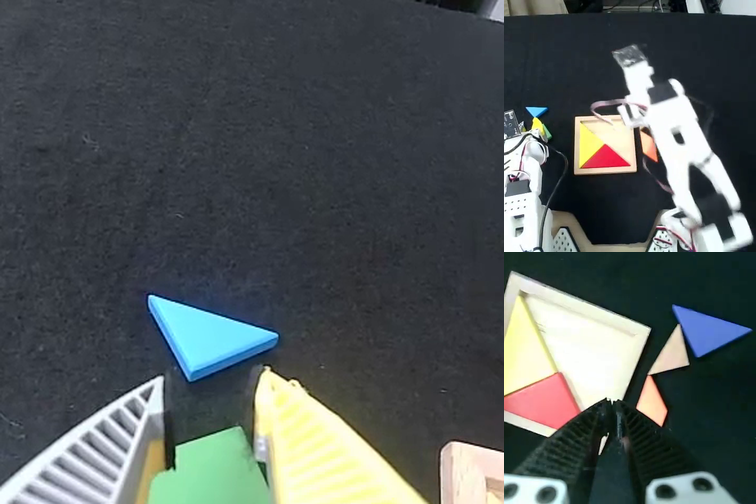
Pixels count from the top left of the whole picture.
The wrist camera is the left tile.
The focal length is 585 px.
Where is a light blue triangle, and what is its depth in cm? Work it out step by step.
Position in the image: (212, 337)
Endpoints: (194, 381), (214, 314)
Apparent size = sqrt((214 - 194)**2 + (381 - 314)**2) = 70 px
Actual size ~ 2.1 cm
Distance from the camera = focal length * actual size / apparent size = 585 * 2.1 / 70 = 17.6 cm
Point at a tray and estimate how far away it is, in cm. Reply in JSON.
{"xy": [468, 475], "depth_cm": 15.3}
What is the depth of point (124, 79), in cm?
25.1
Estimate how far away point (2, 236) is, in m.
0.20
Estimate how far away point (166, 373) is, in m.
0.17
